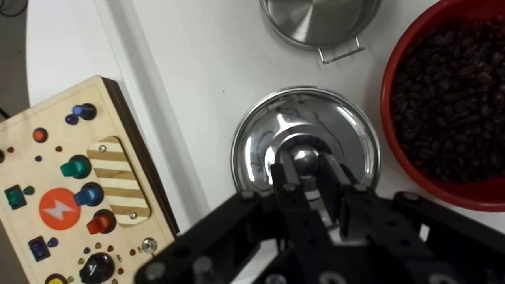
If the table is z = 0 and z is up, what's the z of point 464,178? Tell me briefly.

Point 464,178 is 1.5 cm above the table.

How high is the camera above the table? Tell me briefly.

The lens's height over the table is 27.8 cm.

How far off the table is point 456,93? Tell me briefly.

Point 456,93 is 1.9 cm above the table.

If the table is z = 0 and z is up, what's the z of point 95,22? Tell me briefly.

Measured up from the table, point 95,22 is at 0.0 cm.

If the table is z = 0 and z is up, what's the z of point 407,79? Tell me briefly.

Relative to the table, the height of point 407,79 is 2.2 cm.

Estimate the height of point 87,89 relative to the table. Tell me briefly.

Point 87,89 is 2.6 cm above the table.

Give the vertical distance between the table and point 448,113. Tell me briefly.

Point 448,113 is 1.9 cm above the table.

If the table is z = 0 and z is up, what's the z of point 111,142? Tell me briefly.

Relative to the table, the height of point 111,142 is 2.8 cm.

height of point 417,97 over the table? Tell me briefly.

Point 417,97 is 2.1 cm above the table.

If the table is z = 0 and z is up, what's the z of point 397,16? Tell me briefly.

Point 397,16 is 0.0 cm above the table.

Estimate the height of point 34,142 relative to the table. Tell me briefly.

Measured up from the table, point 34,142 is at 2.6 cm.

